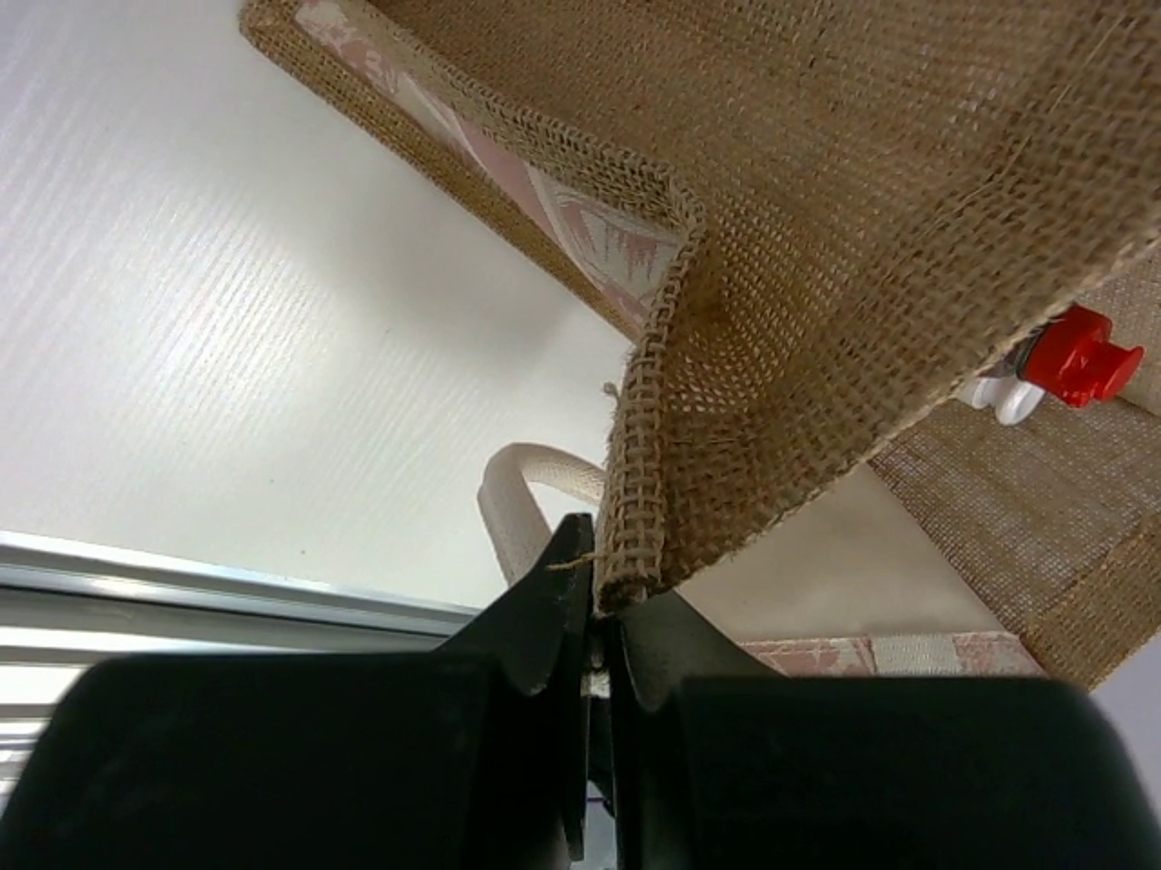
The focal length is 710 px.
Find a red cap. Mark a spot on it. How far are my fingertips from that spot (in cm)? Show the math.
Where the fingertips would meet: at (594, 527), depth ≈ 14.9 cm
Red cap: at (1074, 361), depth ≈ 23.6 cm
Forward = object depth - fingertip depth = 23.6 - 14.9 = 8.7 cm
Right of the fingertips ≈ 16.3 cm
Down from the fingertips ≈ -4.4 cm
Distance = sqrt(forward^2 + right^2 + down^2) = sqrt(8.7^2 + 16.3^2 + (-4.4)^2) = 19.0 cm
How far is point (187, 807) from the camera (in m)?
0.029
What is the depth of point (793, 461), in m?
0.076
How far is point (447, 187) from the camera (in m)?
0.276
